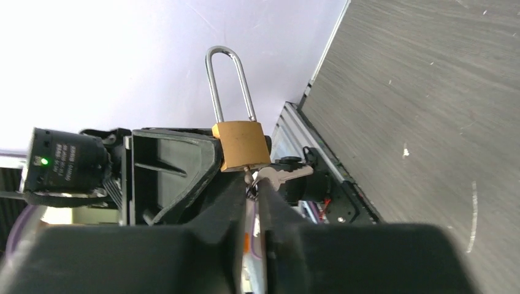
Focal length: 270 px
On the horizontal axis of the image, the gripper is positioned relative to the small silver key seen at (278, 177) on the left.
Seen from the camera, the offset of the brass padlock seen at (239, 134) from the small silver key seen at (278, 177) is 2.1 centimeters to the left, 2.4 centimeters up and 0.5 centimeters back.
